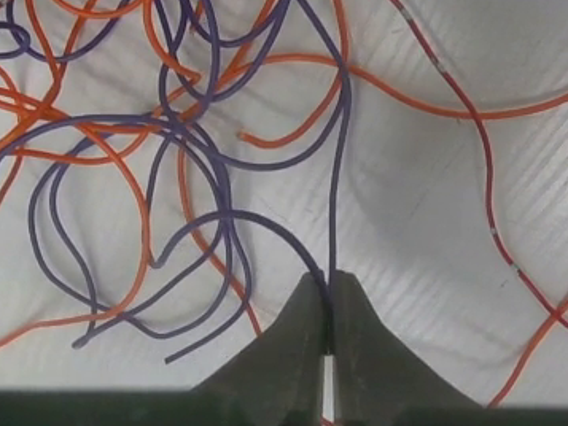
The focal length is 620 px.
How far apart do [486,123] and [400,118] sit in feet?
0.075

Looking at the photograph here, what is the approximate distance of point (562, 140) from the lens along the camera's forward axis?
158 mm

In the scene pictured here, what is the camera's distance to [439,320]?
0.180 meters

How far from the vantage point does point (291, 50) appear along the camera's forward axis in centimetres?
17.2

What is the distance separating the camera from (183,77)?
18.3 centimetres

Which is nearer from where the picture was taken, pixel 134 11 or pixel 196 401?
pixel 196 401

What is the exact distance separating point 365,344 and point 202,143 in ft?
0.346

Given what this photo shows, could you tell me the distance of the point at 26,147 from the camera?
20.4cm

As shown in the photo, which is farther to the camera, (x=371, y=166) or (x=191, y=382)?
(x=191, y=382)

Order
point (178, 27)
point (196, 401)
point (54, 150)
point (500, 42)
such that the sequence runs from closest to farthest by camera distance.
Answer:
1. point (196, 401)
2. point (500, 42)
3. point (178, 27)
4. point (54, 150)

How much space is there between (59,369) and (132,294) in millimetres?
46

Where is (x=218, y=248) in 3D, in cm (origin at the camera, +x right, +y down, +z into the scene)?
(-2.0, 1.1, 19.5)

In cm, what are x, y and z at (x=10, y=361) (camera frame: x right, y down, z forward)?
(-9.9, 5.4, 23.2)

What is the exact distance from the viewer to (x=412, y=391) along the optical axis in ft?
0.258

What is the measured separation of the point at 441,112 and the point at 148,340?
0.399 feet

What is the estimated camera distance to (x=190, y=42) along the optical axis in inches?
7.07

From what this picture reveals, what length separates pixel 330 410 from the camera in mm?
76

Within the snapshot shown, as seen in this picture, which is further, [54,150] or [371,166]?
[54,150]

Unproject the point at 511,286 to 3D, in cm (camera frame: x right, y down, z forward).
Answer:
(6.5, 2.1, 17.2)

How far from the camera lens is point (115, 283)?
0.687ft

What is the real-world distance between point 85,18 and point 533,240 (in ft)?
0.472

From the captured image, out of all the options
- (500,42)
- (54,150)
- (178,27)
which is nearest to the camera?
(500,42)

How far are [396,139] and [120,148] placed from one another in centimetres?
8.5
